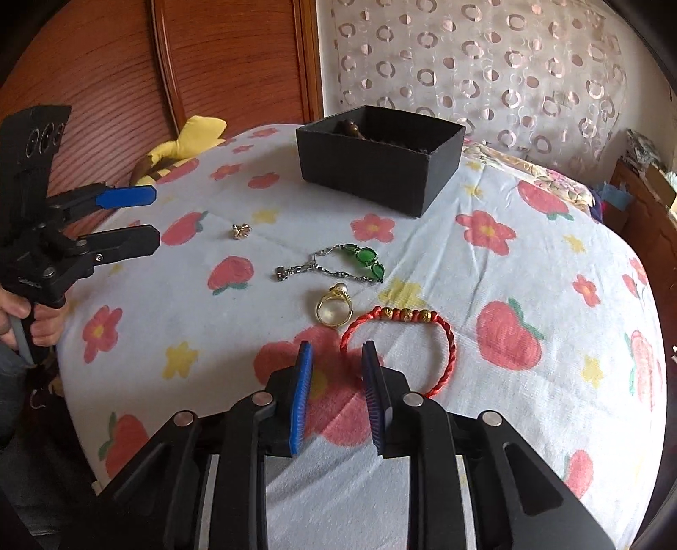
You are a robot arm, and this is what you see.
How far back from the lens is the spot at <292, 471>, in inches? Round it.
4 inches
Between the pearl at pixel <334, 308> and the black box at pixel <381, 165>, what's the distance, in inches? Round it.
5 inches
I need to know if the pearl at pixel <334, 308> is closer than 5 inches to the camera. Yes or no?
No
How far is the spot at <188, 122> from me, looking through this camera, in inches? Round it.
20 inches
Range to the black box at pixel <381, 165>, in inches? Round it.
7 inches
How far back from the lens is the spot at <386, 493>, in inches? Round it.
3 inches
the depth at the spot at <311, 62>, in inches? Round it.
38 inches
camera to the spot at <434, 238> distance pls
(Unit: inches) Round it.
7 inches
